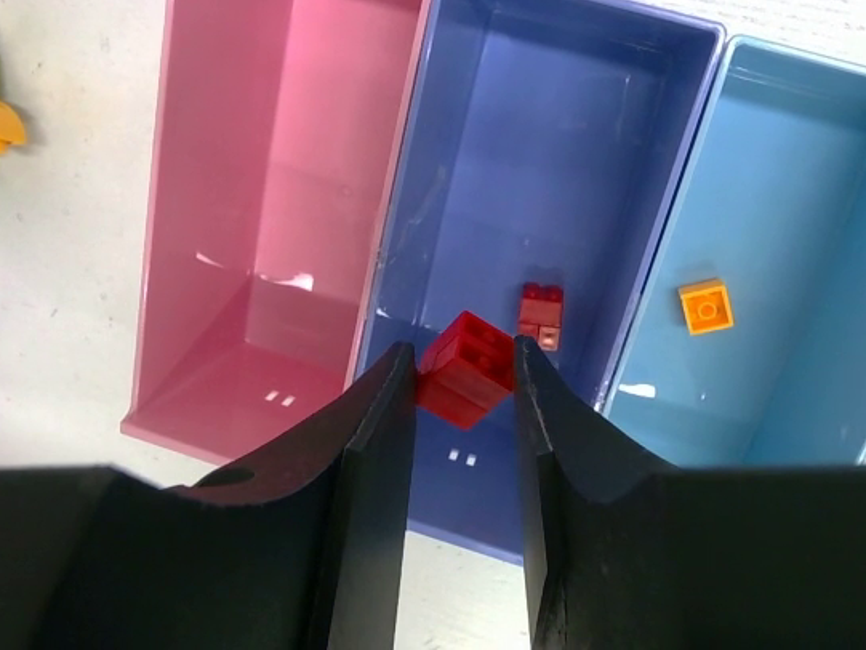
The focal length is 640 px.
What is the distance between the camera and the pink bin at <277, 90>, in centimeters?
24.3 centimeters
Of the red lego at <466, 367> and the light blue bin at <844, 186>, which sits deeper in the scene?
the light blue bin
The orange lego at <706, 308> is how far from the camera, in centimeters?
23.1 centimeters
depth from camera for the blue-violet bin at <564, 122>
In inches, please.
9.1 inches
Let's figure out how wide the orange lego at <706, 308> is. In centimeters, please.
1.7 centimeters
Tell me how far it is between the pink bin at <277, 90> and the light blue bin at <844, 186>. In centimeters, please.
21.1 centimeters
